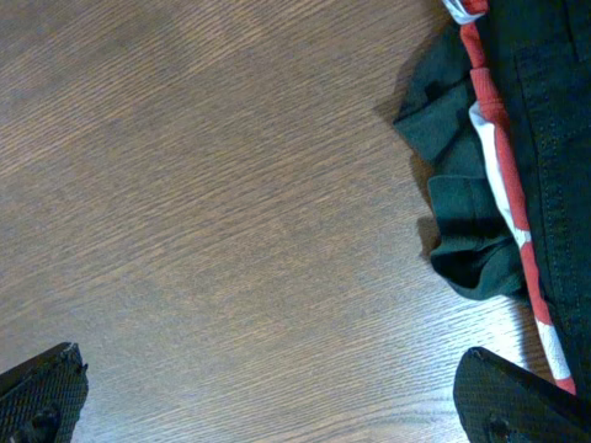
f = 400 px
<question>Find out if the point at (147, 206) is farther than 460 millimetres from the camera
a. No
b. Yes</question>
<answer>a</answer>
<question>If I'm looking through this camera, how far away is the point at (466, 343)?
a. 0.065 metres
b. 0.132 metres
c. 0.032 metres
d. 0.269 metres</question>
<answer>d</answer>
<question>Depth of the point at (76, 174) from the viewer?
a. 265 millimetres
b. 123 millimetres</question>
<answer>a</answer>
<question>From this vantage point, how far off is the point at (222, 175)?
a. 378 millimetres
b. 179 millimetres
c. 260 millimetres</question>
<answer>c</answer>
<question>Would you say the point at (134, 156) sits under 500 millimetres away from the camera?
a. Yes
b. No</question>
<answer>a</answer>
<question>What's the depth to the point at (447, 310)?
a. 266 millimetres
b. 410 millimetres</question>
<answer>a</answer>
